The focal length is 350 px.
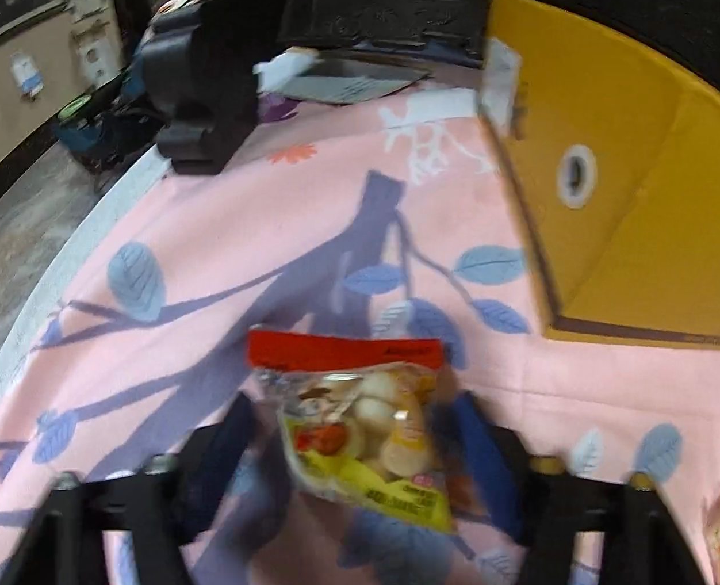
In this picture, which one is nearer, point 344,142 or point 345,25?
point 344,142

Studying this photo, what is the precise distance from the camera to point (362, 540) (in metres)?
0.093

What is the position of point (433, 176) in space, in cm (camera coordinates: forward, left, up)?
(20.5, -4.5, 7.1)

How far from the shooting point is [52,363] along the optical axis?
11.3cm

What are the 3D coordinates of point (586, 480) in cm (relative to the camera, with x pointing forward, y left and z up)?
(6.4, -5.6, -4.5)

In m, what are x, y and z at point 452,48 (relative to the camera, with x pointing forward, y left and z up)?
(0.248, -0.082, 0.214)

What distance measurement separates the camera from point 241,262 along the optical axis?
156mm

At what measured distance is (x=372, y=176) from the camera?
199mm

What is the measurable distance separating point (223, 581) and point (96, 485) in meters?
0.056

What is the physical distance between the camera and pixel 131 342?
13.0 cm

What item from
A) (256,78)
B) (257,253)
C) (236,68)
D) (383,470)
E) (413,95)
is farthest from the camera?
(413,95)

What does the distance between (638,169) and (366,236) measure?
12.4cm

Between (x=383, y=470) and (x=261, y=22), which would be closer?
(x=383, y=470)

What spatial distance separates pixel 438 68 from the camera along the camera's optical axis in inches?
13.81

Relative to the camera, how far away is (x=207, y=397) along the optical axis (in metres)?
0.120

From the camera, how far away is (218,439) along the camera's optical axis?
0.084 meters

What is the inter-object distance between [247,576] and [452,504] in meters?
0.073

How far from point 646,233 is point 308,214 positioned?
0.491 ft

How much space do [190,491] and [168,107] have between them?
0.695 feet

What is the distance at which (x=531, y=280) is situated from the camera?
0.159 m

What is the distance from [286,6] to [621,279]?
337 mm

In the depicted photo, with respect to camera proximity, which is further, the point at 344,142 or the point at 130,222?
the point at 344,142

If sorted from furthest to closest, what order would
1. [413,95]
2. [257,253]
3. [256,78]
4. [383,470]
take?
[413,95], [256,78], [257,253], [383,470]
